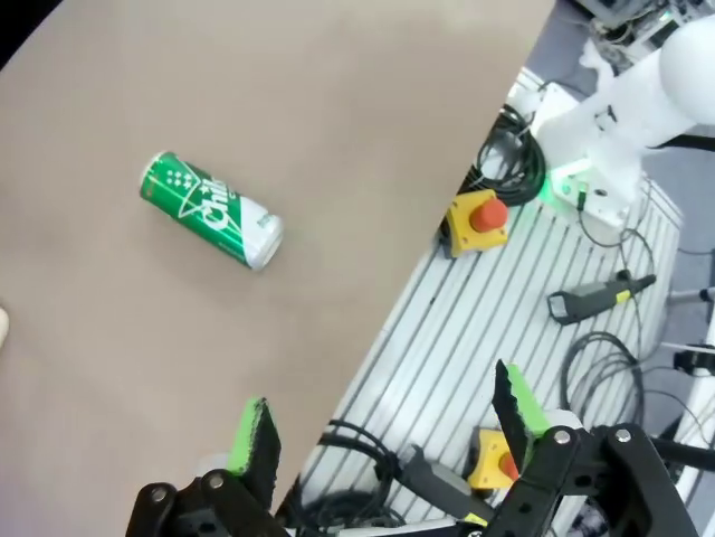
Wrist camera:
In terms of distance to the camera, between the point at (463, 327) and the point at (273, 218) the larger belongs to the point at (463, 327).
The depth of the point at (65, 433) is 315mm.
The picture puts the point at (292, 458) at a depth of 360mm.
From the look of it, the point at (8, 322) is 312mm from the camera.
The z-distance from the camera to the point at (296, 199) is 391mm.
